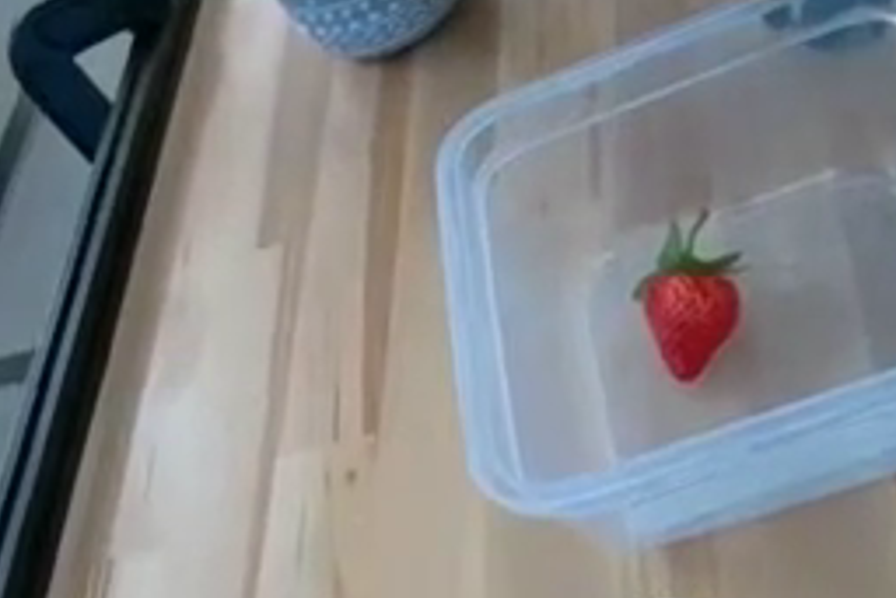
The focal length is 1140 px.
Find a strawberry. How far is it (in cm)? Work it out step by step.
Position in the image: (687, 295)
Opposite edges: (647, 317), (730, 280)
Size in pixels = sqrt((730 - 647)^2 + (317 - 280)^2) = 91 px
Physical size ≈ 2.9 cm
Depth = focal length * physical size / size in pixels = 1140 * 2.9 / 91 = 36.3 cm
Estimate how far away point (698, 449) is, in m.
0.29
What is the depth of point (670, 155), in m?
0.40
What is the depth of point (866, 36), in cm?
36.7
